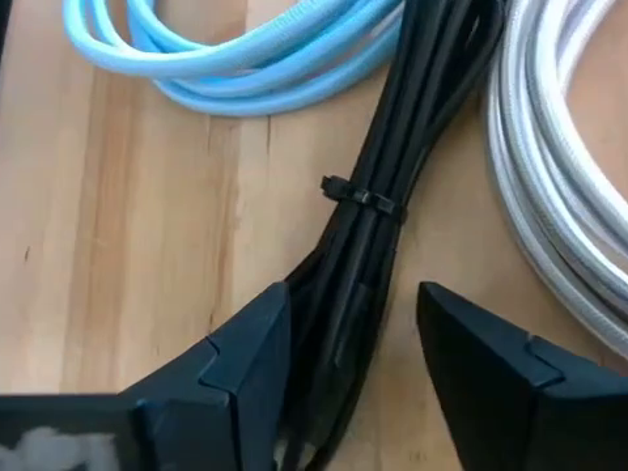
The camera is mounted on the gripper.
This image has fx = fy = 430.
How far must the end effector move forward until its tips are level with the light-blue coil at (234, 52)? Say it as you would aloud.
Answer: thirty-three millimetres
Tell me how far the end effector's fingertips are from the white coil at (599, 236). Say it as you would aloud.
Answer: fifty-five millimetres
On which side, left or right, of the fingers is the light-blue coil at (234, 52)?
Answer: left
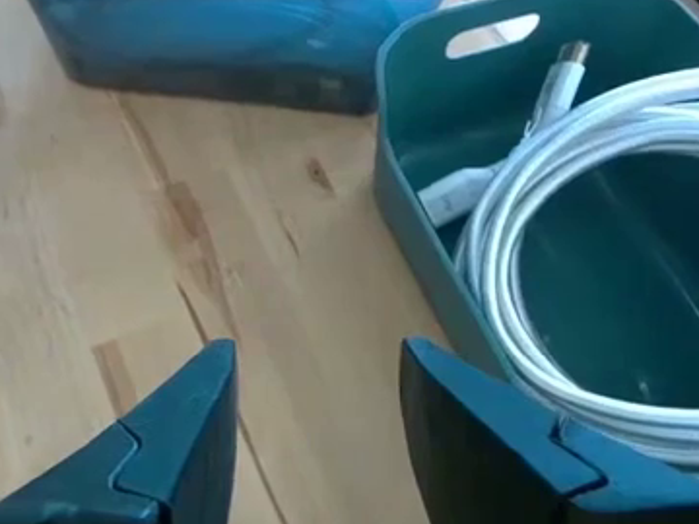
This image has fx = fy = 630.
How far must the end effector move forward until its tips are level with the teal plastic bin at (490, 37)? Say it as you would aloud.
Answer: two hundred four millimetres
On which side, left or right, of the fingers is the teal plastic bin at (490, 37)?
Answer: right
